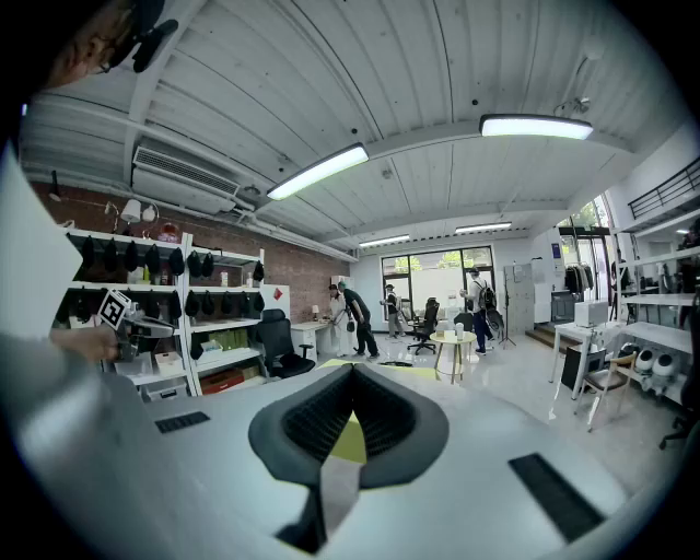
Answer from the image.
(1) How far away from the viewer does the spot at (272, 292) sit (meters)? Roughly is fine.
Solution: 3.2 m
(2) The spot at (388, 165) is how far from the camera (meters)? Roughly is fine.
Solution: 2.5 m
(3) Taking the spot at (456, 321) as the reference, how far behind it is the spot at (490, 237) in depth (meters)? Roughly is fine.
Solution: 1.2 m
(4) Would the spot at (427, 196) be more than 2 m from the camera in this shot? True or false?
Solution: true
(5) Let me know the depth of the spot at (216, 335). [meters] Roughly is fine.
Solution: 2.4 m
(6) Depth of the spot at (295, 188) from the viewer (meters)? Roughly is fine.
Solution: 2.3 m
